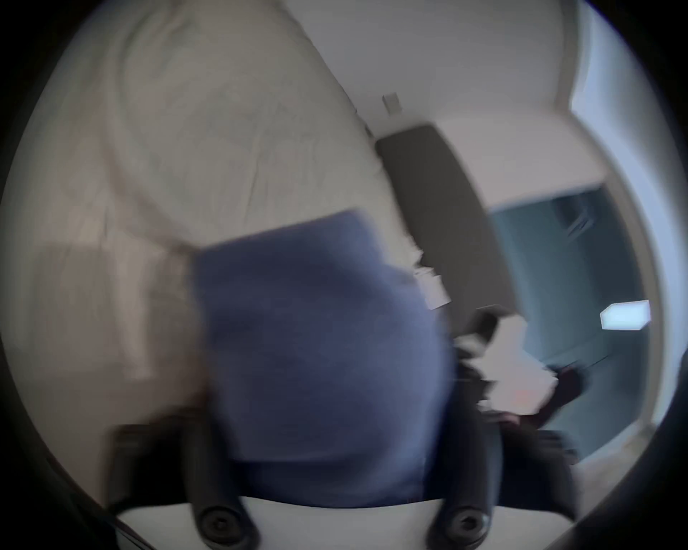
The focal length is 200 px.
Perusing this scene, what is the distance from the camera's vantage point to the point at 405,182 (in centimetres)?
114.5

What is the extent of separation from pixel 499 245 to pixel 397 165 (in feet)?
2.648

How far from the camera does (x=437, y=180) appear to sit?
3.426 feet

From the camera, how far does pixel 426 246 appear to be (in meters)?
1.025

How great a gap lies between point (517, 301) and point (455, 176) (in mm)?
771

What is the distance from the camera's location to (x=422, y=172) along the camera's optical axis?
1099 millimetres

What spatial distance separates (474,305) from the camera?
33.61 inches

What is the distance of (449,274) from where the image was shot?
0.943 meters

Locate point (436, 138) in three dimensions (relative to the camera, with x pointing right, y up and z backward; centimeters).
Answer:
(61.9, 93.1, -107.9)

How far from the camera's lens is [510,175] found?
2.839 feet

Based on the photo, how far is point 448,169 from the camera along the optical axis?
1.015m

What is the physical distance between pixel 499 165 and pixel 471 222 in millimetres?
496

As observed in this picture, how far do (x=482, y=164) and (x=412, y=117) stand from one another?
24.76 inches

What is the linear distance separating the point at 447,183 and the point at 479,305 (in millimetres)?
704

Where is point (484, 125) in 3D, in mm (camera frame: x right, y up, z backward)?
(1000, 1075, -956)

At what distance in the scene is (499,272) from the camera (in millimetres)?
812

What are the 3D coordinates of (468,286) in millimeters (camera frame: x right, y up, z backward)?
(611, -54, -884)

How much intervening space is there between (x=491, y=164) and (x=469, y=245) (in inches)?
24.17
